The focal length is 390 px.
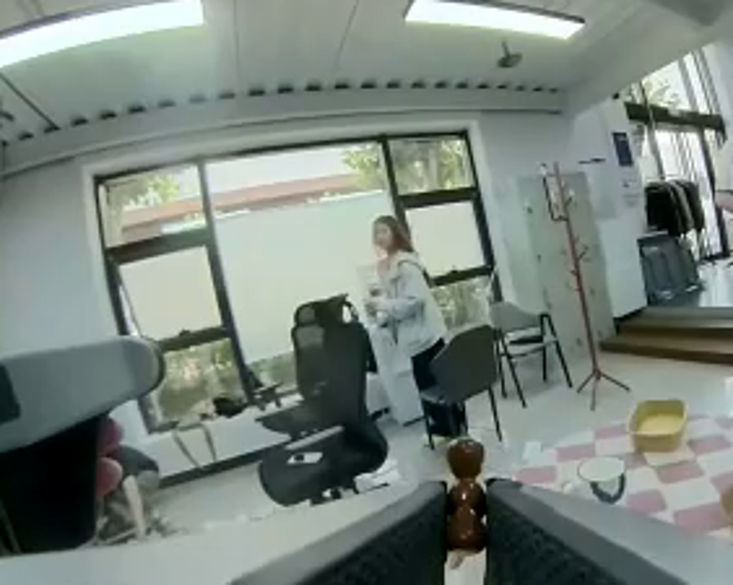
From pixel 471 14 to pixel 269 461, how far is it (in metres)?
2.572

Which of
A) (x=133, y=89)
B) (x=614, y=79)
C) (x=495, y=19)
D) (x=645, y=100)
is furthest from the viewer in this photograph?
(x=645, y=100)

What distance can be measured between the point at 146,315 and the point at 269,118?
1923 mm

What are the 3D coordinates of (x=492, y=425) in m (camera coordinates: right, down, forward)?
(0.865, 0.964, 2.618)

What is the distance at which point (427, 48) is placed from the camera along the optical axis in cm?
270.4

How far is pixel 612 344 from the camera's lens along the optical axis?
10.865 ft

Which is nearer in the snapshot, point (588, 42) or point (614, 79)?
point (588, 42)

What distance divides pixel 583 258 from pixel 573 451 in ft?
10.246

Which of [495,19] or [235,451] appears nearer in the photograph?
[495,19]

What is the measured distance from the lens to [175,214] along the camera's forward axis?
3315mm

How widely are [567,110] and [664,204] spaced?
186.5 centimetres

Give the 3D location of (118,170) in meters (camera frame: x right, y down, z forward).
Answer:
(-2.138, -0.986, 3.139)

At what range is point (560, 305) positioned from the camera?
3.329m

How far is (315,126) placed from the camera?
3.288 metres

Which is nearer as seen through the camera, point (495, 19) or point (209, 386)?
point (495, 19)

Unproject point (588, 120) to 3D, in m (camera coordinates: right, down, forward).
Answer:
(2.582, -2.102, 3.916)

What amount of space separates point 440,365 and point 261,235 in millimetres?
2131

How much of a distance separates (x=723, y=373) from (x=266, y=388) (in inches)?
139.63

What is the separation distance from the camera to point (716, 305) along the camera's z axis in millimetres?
2774

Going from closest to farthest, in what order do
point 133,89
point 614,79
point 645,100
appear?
point 133,89 → point 614,79 → point 645,100

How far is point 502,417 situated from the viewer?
2.726m

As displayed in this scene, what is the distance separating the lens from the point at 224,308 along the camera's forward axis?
342.1cm

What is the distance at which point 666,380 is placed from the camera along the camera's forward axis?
2.298m
